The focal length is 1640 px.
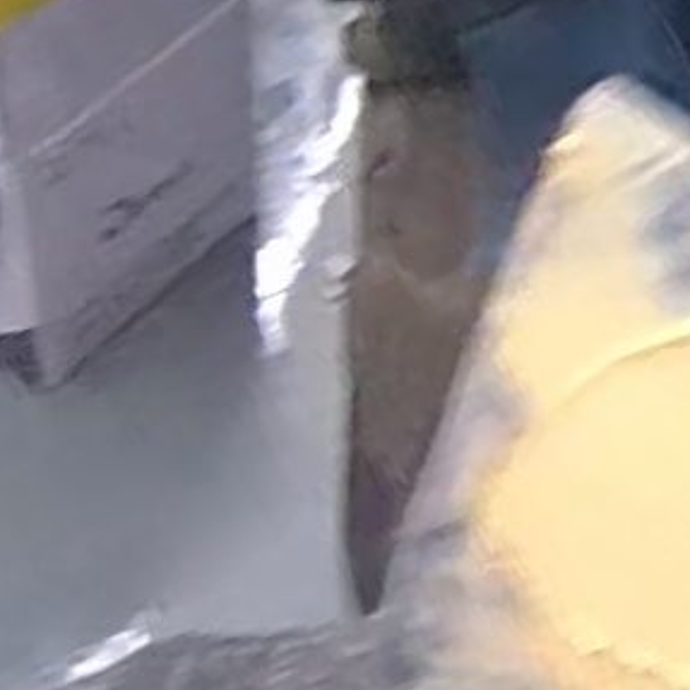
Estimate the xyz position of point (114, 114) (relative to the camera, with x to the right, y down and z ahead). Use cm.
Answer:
(-16.5, -16.5, 117.0)

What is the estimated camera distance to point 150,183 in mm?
1272

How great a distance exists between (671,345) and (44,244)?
1033mm

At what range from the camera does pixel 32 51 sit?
1.19 meters

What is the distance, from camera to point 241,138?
4.380 feet

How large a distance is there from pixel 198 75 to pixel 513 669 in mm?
1040

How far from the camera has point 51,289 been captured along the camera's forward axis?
4.058 feet

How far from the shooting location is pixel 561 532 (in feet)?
0.76

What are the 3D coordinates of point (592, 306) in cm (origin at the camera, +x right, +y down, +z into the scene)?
(3.3, -0.5, 21.6)

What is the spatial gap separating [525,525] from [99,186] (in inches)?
39.89

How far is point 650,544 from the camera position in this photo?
0.23 m

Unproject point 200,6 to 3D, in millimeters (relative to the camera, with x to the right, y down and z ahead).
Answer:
(-106, -249, 1195)

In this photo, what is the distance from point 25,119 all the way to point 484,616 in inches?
37.54

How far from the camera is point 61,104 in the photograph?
3.737 feet

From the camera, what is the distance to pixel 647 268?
8.37 inches

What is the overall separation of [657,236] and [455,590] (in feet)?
0.20

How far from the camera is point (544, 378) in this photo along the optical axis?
0.22 meters
